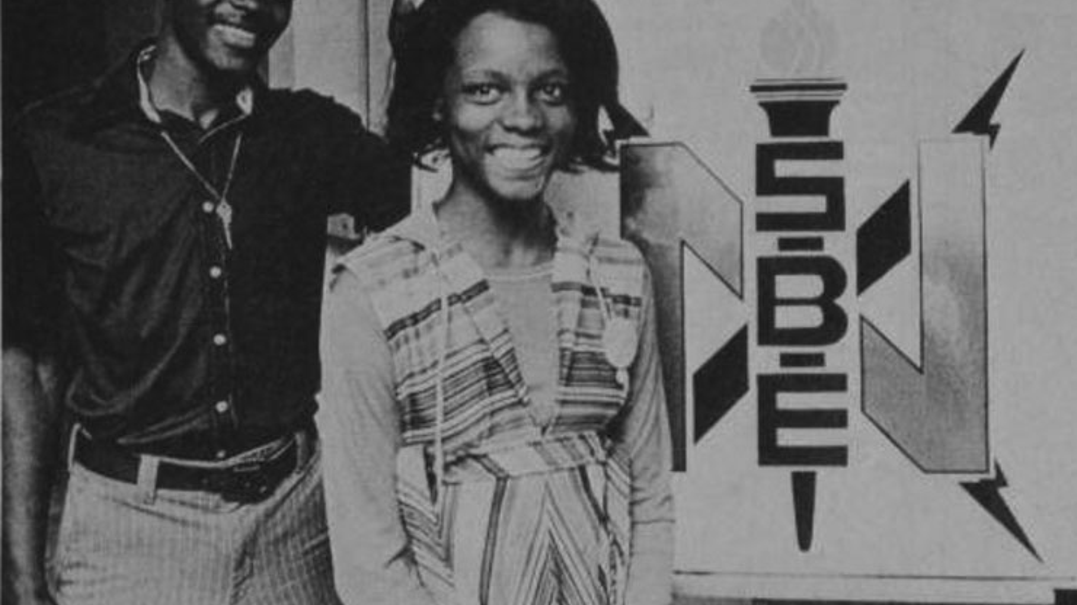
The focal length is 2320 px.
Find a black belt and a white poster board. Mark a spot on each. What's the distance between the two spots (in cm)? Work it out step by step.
Black belt: pixel (194, 476), depth ~ 299.8 cm
White poster board: pixel (908, 253), depth ~ 311.8 cm
Gap across the image ~ 97.7 cm
Depth gap = 311.8 - 299.8 = 12.0 cm
Distance = sqrt(gap across the image**2 + depth gap**2) = sqrt(97.7**2 + 12.0**2) = 98.4 cm
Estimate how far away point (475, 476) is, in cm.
286.7
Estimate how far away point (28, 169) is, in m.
3.045
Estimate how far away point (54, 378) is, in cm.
306.8
